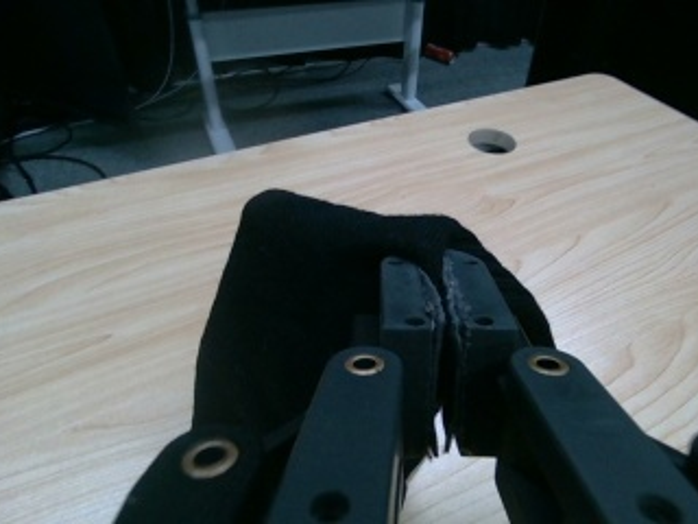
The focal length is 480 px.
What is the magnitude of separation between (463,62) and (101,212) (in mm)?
2102

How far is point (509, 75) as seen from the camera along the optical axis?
2.06 m

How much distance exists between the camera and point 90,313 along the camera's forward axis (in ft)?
1.05

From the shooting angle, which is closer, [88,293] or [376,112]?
[88,293]

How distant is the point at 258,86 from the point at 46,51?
2.345ft

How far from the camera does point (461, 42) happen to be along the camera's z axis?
217.8cm

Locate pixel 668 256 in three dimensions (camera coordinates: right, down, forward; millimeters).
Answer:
(255, -4, 359)

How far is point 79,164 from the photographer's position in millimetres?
1566

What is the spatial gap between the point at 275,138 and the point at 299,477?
168.6 cm

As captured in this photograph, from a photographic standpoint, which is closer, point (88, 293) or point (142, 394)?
point (142, 394)

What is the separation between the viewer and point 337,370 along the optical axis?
0.234 feet

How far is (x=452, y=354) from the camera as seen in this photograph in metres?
0.09

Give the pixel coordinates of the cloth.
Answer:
(291, 284)

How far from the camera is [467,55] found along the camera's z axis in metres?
2.21

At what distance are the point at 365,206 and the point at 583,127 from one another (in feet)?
0.92

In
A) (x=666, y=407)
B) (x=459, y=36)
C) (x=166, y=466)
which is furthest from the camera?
(x=459, y=36)

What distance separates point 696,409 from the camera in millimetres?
267

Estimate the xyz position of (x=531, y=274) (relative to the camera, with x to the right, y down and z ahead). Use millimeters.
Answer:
(137, 9, 347)
